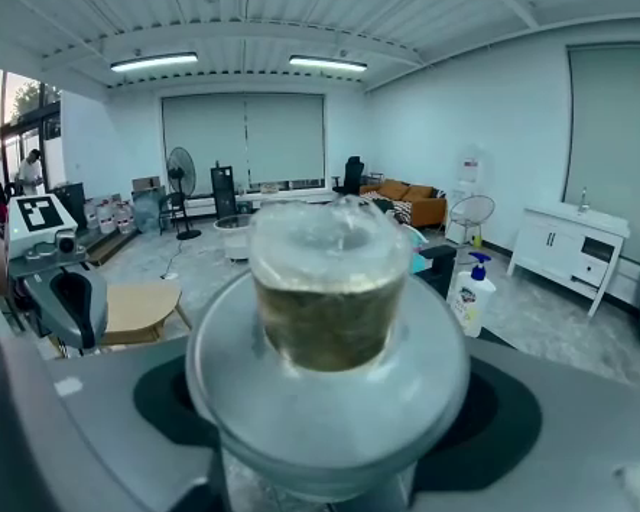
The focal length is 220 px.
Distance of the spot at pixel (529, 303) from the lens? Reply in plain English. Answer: About 1.48 metres from the camera.
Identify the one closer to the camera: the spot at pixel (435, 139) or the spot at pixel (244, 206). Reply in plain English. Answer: The spot at pixel (435, 139), I think.
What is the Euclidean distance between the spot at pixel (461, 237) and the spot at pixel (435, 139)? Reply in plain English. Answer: Straight line: 1.73 metres.
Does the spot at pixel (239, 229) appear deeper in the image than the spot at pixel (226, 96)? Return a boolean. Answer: false
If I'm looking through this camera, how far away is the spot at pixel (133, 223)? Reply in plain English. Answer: 3.67 metres or so.
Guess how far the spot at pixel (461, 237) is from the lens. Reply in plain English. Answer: That's 2.59 metres.
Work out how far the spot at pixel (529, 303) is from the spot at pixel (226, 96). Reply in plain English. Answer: Best guess: 5.91 metres.
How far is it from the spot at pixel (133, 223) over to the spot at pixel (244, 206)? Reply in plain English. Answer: I get 2.36 metres.
